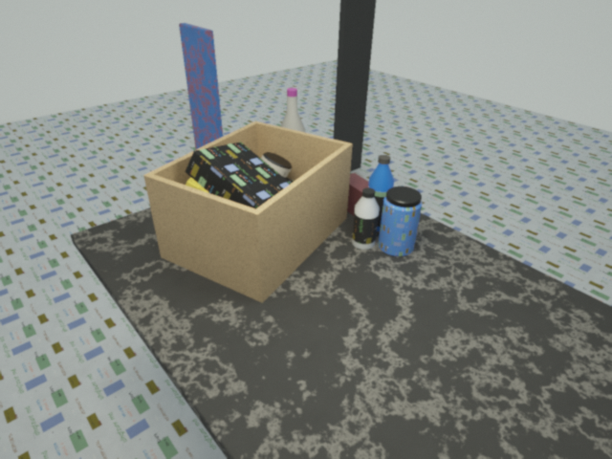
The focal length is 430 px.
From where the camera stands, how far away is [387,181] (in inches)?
42.51

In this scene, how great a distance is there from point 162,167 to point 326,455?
66.4 centimetres

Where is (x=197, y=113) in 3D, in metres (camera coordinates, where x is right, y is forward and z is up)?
(-0.593, 2.373, 0.635)

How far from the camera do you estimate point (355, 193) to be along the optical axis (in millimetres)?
1182

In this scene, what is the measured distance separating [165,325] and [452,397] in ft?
1.807

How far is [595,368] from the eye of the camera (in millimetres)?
792

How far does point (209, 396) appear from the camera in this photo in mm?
732

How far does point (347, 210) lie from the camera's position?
1.238m

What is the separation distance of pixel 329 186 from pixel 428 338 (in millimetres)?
414

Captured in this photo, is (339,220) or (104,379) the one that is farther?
(104,379)

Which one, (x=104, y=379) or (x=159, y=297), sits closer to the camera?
(x=159, y=297)

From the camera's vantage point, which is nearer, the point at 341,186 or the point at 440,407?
the point at 440,407

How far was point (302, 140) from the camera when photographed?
1145 millimetres

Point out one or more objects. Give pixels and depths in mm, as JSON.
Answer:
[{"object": "jar", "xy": [400, 221], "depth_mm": 1003}, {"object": "bottle", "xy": [365, 220], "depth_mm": 1042}, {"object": "can", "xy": [277, 163], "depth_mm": 1127}, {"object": "box", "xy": [235, 174], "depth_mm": 947}]

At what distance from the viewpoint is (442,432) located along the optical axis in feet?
2.243

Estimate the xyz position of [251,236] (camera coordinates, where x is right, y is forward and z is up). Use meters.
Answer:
(-0.106, 0.839, -0.014)

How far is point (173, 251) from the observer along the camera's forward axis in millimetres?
1008

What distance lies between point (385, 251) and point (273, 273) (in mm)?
304
